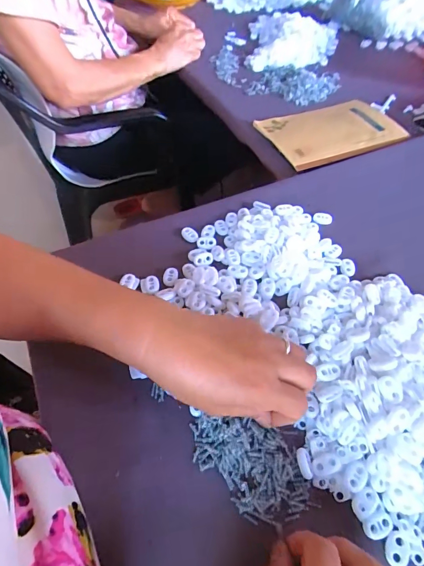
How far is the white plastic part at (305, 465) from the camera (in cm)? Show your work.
Endpoints: (301, 447), (308, 480)
Actual size ~ 2.6 cm
Size in the image = sqrt((308 - 301)**2 + (480 - 447)**2) = 34 px
Focal length ~ 350 px
Distance = focal length * actual size / size in the image = 350 * 2.6 / 34 = 26.8 cm
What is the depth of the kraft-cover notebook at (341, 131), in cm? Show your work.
Endpoints: (253, 121), (408, 136)
Actual size ~ 25.6 cm
Size in the image = sqrt((408 - 253)**2 + (136 - 121)**2) = 156 px
Distance = focal length * actual size / size in the image = 350 * 25.6 / 156 = 57.4 cm
